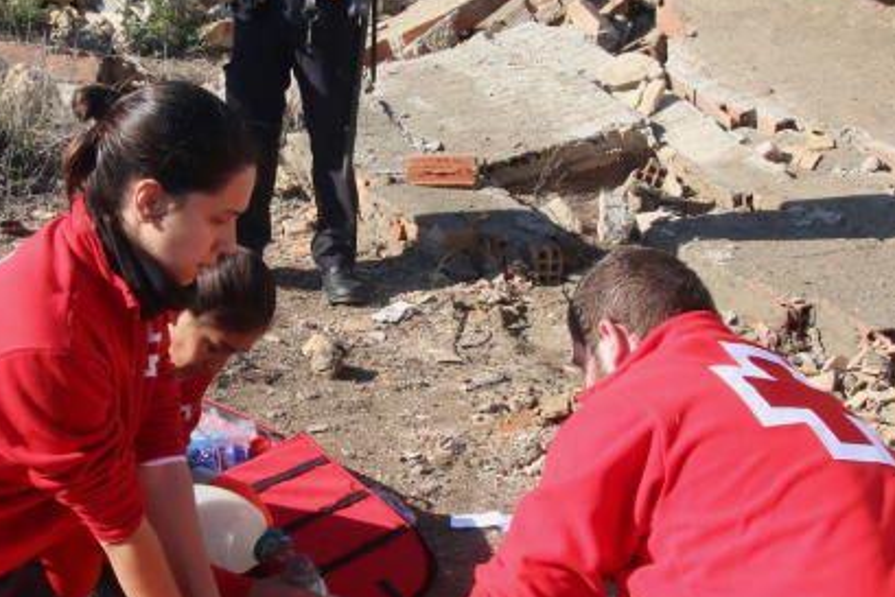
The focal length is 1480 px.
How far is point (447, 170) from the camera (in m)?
5.863
